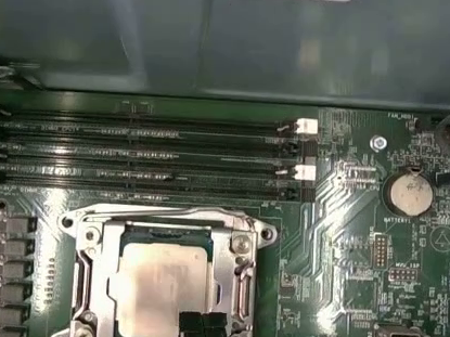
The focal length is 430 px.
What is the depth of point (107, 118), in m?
0.205
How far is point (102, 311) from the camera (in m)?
0.193
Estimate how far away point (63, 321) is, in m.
0.198
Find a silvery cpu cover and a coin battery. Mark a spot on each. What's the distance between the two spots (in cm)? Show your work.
Silvery cpu cover: at (242, 269), depth ~ 19.6 cm
Coin battery: at (408, 191), depth ~ 19.9 cm
Difference in the image plane ~ 8.6 cm
Depth difference = 19.9 - 19.6 = 0.3 cm
Distance = sqrt(difference in the image plane**2 + depth difference**2) = sqrt(8.6**2 + 0.3**2) = 8.6 cm
